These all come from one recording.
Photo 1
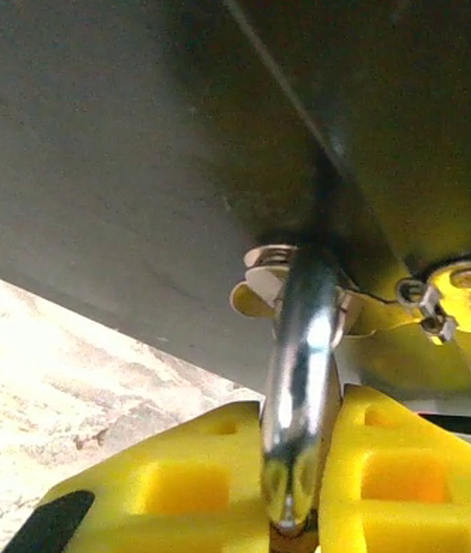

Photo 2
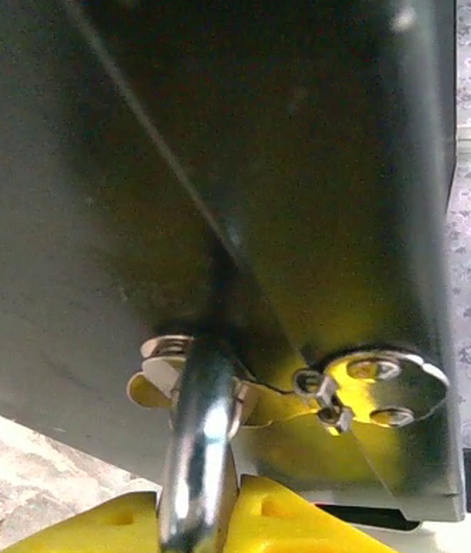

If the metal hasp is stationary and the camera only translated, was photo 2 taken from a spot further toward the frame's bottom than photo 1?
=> no
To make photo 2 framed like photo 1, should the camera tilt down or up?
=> down
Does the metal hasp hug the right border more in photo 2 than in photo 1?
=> no
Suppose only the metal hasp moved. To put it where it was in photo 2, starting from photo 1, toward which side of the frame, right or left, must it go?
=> left
